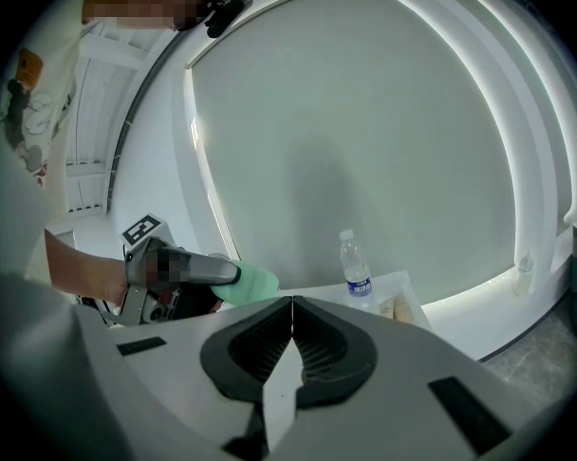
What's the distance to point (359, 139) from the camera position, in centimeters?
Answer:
Roughly 46.3 cm
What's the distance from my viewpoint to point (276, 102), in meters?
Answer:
Roughly 0.531 m
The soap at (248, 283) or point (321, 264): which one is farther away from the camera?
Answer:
Point (321, 264)
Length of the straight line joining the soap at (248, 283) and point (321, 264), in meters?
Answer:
Roughly 0.534 m
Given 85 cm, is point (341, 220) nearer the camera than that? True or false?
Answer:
True
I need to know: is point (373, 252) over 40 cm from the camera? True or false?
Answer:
True
